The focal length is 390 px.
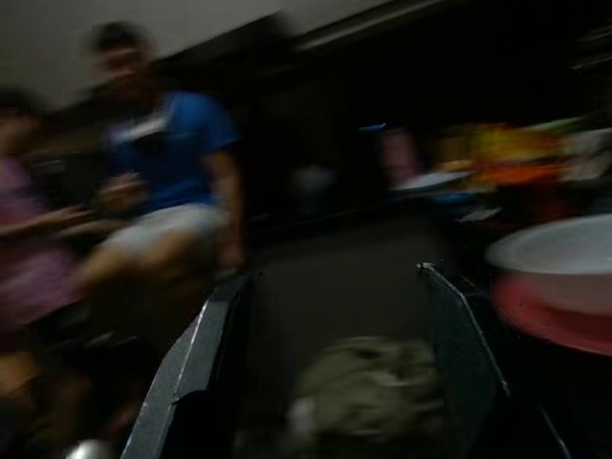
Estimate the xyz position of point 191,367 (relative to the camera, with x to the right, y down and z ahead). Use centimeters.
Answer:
(-2.1, 2.7, 7.1)

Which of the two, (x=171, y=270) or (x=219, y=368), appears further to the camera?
(x=171, y=270)

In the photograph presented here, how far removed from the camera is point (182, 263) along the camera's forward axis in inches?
37.08

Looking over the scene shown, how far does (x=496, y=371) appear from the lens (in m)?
0.069

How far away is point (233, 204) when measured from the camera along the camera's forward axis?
113.3cm

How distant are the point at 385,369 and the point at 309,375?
19.2 cm

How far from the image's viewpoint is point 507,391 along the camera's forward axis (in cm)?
6.6

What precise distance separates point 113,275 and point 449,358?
102.3 cm

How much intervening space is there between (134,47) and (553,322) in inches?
52.19

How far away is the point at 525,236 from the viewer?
0.406 m

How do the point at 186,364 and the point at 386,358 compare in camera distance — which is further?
the point at 386,358

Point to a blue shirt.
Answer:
(178, 163)

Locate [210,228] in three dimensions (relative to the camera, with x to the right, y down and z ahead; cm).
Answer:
(-25.7, 1.1, 103.0)

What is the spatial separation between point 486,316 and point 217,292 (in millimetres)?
61

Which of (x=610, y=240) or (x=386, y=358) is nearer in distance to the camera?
(x=610, y=240)

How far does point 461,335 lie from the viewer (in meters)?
0.084

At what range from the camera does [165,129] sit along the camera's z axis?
1.188 m

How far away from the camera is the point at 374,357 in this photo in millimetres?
897
